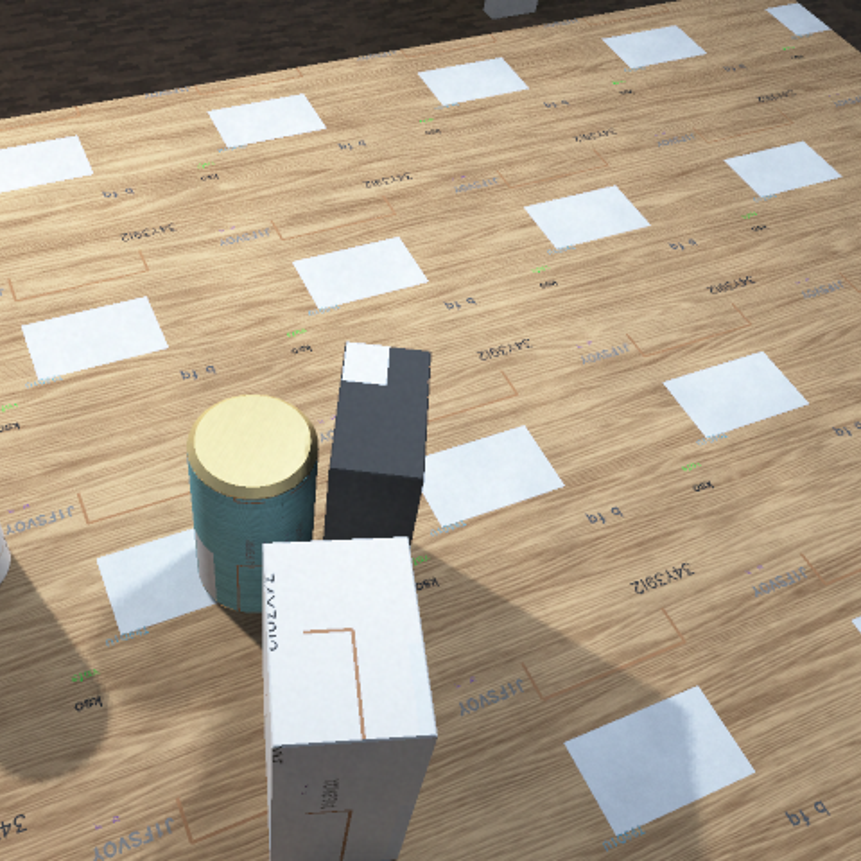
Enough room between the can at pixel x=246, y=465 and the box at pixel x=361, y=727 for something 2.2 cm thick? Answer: yes
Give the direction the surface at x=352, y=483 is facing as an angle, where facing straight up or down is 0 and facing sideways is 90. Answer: about 90°
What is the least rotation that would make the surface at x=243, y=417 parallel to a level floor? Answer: about 0°
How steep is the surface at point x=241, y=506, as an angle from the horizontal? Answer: about 89°
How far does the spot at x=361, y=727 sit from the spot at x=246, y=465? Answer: about 15.9 cm
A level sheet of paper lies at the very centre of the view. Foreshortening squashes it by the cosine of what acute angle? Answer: about 40°
